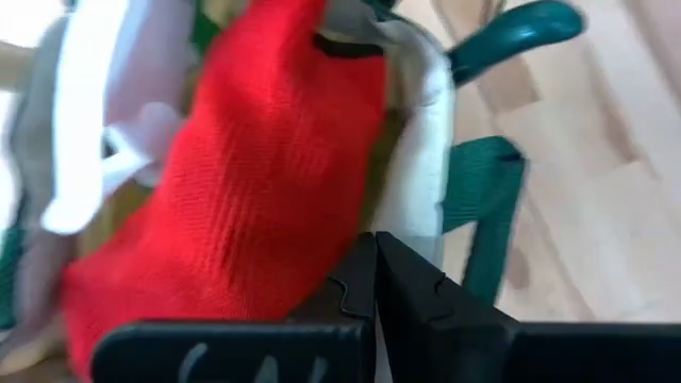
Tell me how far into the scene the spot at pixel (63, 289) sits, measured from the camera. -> It's 9.5 centimetres away.
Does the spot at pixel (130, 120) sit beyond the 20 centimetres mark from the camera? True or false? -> False
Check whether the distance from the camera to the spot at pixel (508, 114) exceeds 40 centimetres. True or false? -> False
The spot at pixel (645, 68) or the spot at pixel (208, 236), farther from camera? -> the spot at pixel (645, 68)
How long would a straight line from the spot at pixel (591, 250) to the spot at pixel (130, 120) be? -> That's roughly 26.9 centimetres.
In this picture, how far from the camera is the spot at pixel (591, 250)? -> That's 22.9 centimetres.
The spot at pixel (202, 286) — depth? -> Its depth is about 7.8 centimetres.
